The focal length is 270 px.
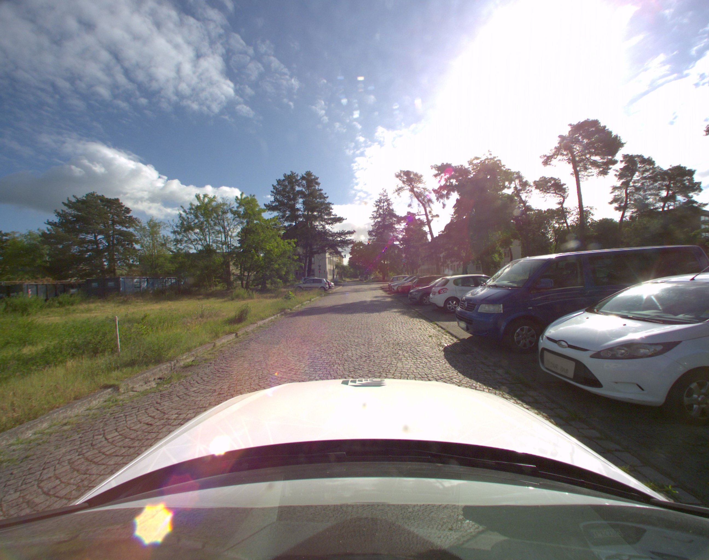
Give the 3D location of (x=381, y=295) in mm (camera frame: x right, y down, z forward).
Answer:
(1757, 1337, 20773)

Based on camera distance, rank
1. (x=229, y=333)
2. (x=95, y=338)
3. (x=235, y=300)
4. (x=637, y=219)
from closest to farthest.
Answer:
(x=95, y=338)
(x=229, y=333)
(x=235, y=300)
(x=637, y=219)

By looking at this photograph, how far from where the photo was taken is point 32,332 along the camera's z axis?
255 inches

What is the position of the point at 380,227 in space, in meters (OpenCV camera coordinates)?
(5.99, -14.06, 73.88)

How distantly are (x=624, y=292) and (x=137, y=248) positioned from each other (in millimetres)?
65325

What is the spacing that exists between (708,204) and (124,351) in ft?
214

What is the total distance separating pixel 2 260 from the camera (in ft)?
166

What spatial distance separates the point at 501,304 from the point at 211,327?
25.3 ft

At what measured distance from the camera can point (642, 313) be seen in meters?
3.36

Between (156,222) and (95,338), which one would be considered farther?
(156,222)

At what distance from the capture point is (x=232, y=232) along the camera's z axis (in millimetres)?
25191

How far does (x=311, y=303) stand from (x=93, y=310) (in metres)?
11.5

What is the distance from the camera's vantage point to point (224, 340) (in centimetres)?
698

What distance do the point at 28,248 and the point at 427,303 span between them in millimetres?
76825

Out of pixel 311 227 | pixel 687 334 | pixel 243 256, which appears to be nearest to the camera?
pixel 687 334

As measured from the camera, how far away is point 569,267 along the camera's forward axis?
566cm

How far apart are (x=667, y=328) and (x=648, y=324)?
0.18 m

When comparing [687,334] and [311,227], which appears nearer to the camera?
[687,334]

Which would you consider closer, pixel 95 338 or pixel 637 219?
pixel 95 338

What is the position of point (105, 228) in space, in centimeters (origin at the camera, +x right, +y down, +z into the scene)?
(-4639, -900, 4850)

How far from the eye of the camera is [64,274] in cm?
4512

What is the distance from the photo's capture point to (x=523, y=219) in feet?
198

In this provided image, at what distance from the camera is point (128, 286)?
68.4ft
